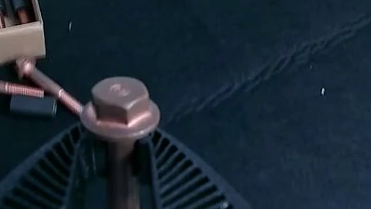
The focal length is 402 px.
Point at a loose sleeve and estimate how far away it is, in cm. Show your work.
Location: (33, 106)
Edge pixels: (10, 106), (56, 106)
Size in the image = 56 - 10 = 46 px
Real size: about 3.4 cm
Depth = focal length * real size / size in the image = 402 * 3.4 / 46 = 29.7 cm
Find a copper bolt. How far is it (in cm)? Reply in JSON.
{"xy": [121, 106], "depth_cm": 11.1}
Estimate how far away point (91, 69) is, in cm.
34.7
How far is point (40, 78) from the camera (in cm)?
32.0
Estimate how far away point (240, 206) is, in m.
0.09
